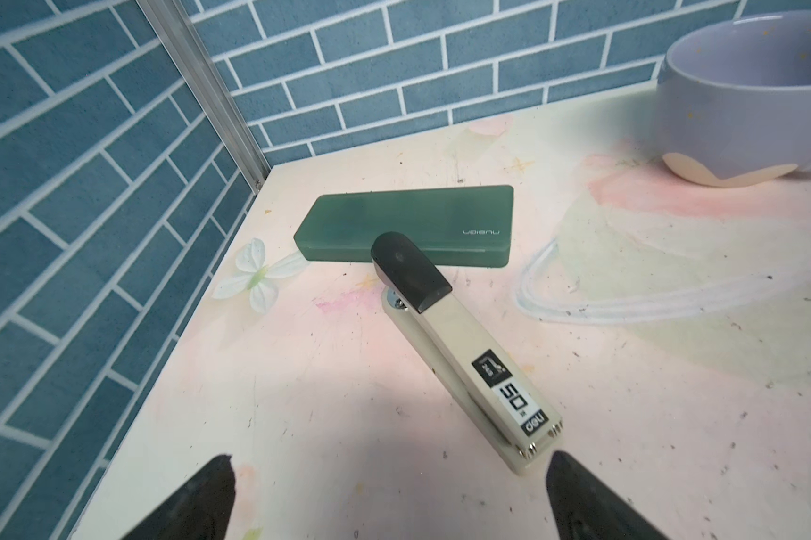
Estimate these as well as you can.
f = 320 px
Tell me whether the jaws would still fall short of the cream stapler near (476, 361) once pushed 10 cm along their axis. (yes/no)
Answer: no
The gripper needs to line up with the cup near (749, 107); what side-to-side move does that take?
Answer: 22.2 cm right, more or less.
Along the viewing direction, how far away is the cup near (749, 107)?
Answer: I'd estimate 19.3 cm.
Follow the gripper's pointing line: does it get within 2 cm of the cream stapler near (476, 361)? (yes/no)
Answer: no
How much higher or lower than the tool line is the cup near (749, 107), as seen by the wrist camera?
Answer: Approximately 8.9 cm up.
